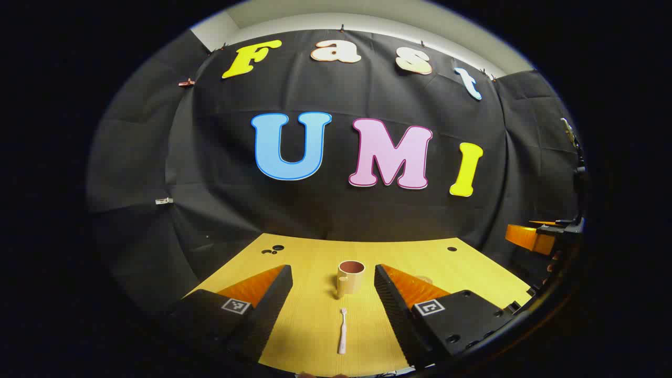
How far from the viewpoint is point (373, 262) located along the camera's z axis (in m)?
0.583

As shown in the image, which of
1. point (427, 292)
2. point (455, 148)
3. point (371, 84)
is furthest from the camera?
point (455, 148)

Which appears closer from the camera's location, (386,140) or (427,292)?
(427,292)

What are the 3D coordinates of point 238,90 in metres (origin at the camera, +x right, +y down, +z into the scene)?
(-0.436, -0.524, 0.521)

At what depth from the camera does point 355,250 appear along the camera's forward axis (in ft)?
2.252

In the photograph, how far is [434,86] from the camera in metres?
0.511

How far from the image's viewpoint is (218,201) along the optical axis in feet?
2.098

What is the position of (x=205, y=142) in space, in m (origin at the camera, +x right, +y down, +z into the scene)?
(-0.601, -0.267, 0.568)

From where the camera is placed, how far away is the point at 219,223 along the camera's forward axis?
2.135 ft

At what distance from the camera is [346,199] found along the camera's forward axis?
27.71 inches

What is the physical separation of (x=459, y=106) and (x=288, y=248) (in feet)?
3.582

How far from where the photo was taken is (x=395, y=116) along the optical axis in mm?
587

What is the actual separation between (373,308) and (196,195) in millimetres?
832

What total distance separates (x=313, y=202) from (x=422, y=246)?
0.572m

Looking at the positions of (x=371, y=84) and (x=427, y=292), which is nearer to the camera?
(x=427, y=292)

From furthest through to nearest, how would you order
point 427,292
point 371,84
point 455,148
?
point 455,148 → point 371,84 → point 427,292

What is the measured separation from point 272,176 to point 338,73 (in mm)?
566

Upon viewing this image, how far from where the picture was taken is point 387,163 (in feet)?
2.122

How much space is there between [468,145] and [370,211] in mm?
622

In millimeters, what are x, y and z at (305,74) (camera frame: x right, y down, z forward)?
(-123, -558, 528)

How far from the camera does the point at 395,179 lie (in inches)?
26.48

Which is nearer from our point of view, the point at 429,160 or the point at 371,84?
the point at 371,84

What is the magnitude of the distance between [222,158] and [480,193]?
1.326 metres
